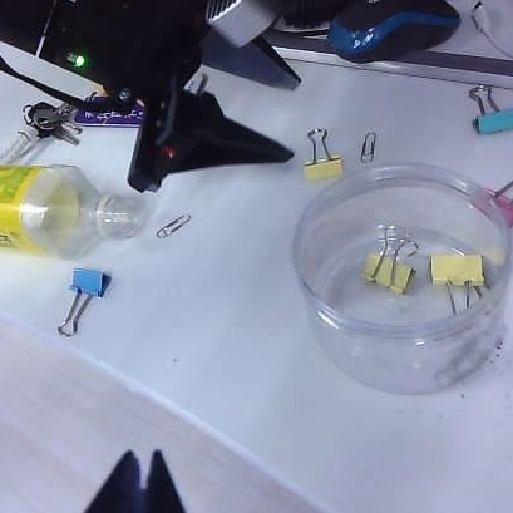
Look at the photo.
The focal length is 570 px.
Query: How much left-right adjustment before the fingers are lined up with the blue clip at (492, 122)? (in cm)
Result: right 18.8
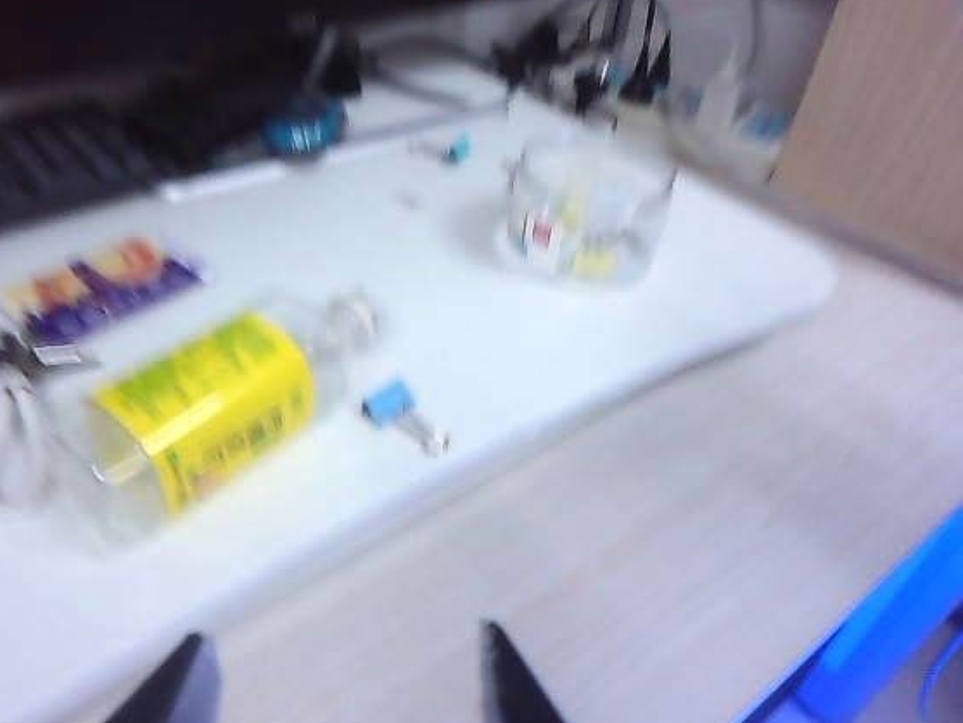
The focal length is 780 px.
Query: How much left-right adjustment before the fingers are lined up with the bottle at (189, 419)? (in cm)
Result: left 9.0
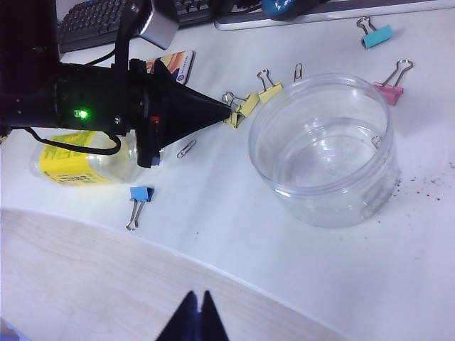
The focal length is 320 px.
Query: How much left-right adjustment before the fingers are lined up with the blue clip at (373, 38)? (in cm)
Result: right 13.9
